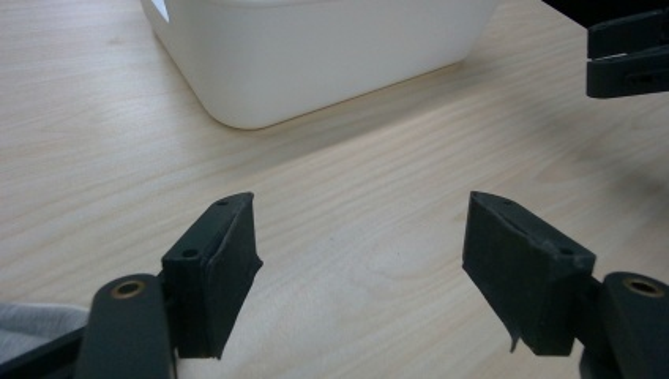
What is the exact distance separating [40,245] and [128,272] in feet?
0.154

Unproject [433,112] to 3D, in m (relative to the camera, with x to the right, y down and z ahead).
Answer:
(0.081, -0.063, 0.282)

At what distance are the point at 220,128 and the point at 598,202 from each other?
281 millimetres

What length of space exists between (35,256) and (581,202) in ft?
1.115

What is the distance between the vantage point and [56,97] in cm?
22.8

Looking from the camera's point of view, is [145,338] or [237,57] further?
[237,57]

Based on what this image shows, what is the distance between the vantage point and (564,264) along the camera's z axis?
66 millimetres

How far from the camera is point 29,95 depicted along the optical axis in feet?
0.739

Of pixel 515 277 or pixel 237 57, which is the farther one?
pixel 237 57

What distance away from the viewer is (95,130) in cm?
21.8

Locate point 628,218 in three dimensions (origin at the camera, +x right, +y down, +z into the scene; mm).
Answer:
(215, 21, 248)

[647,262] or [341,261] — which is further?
[647,262]

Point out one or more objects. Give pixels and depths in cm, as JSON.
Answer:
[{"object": "grey cloth", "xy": [32, 324], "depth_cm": 14.4}, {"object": "tub", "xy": [316, 54], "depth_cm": 20.9}]

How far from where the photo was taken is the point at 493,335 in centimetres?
18.1

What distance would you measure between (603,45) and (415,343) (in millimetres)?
261

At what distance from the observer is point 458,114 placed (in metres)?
0.285

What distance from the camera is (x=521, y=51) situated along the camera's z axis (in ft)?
1.206

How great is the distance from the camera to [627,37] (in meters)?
0.247
